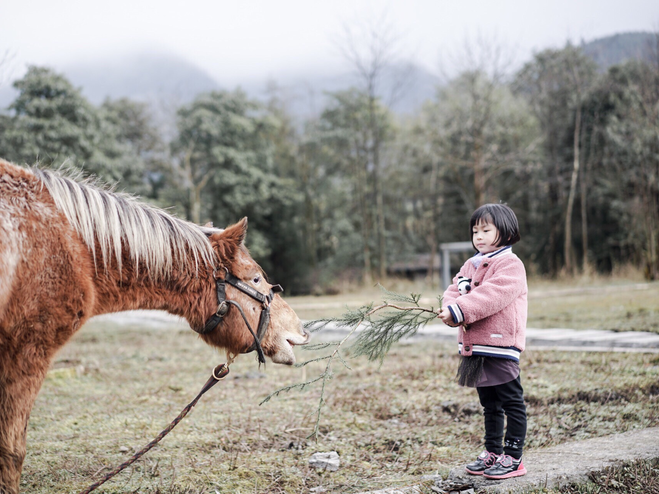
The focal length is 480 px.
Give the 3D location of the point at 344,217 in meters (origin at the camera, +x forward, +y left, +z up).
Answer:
(28.89, -0.87, 1.78)

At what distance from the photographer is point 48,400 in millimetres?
5075

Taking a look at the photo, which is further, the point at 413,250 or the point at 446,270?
the point at 413,250

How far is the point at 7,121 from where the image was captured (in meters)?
19.8

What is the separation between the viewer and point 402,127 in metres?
30.1

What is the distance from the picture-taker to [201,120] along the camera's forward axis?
1075 inches

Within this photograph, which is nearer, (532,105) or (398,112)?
(532,105)

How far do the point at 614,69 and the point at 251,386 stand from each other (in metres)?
25.0

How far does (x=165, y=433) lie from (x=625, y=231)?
22934 millimetres

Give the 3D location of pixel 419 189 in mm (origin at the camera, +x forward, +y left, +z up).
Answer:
(29396, -5401, 3488)

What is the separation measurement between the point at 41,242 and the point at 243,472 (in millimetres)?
1824

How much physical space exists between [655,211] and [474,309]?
19238mm

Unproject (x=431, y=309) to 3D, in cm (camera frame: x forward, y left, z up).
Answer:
(282, -59, -36)

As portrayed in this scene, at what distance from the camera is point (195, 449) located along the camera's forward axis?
11.5ft

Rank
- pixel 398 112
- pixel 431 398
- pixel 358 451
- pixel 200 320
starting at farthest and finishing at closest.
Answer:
pixel 398 112
pixel 431 398
pixel 358 451
pixel 200 320

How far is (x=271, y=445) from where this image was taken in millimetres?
3584

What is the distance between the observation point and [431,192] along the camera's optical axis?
28.2 metres

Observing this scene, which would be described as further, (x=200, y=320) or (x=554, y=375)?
(x=554, y=375)

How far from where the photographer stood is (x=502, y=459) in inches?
105

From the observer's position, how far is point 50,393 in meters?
5.35

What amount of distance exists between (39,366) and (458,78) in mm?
22694

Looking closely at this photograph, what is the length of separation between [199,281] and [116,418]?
234 cm

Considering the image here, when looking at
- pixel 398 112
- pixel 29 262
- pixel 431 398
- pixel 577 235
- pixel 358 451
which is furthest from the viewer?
pixel 398 112
